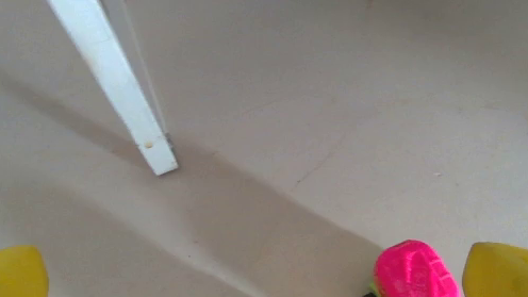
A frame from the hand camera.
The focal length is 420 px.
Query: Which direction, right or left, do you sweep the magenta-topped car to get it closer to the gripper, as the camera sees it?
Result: left
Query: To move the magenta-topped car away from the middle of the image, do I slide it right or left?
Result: right
